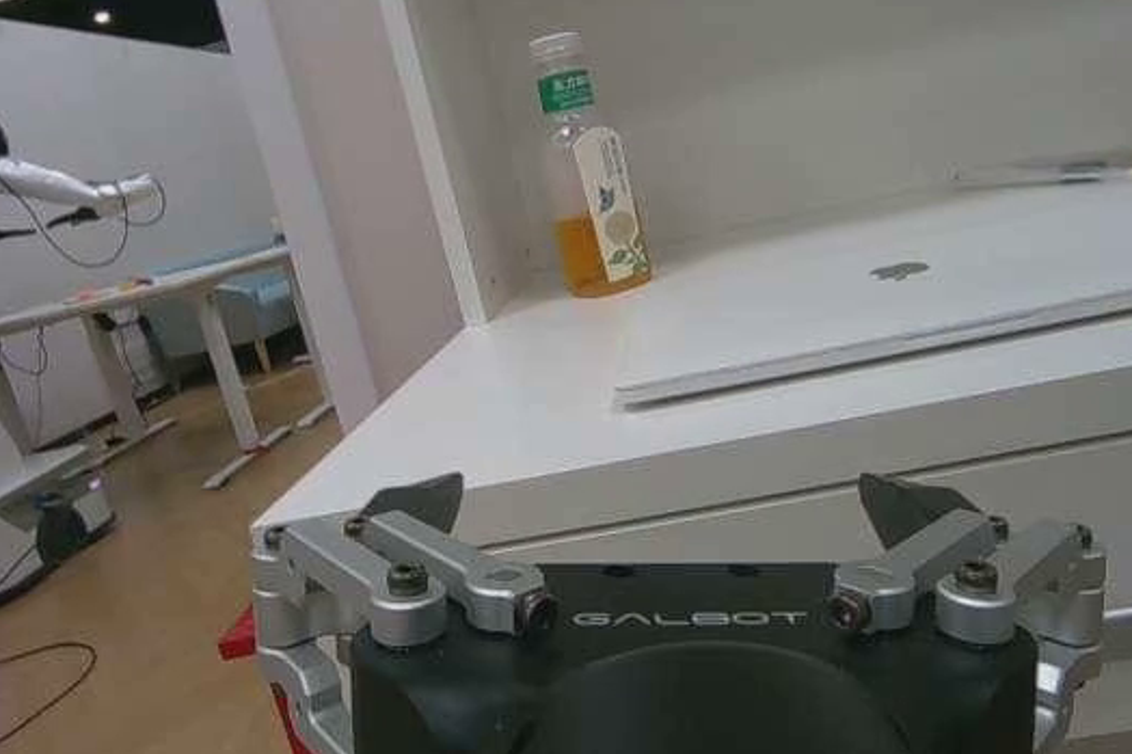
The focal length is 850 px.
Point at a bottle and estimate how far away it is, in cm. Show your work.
Location: (599, 234)
Opposite edges: (555, 36), (612, 291)
Span in the image = sqrt((612 - 555)^2 + (291 - 36)^2) = 261 px
Actual span ≈ 19.4 cm
Depth = focal length * actual span / span in the image = 850 * 19.4 / 261 = 63.2 cm
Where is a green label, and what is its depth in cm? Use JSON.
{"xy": [564, 89], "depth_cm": 63.3}
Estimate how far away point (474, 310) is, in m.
0.644
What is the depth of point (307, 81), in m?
0.852
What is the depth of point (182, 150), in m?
5.090
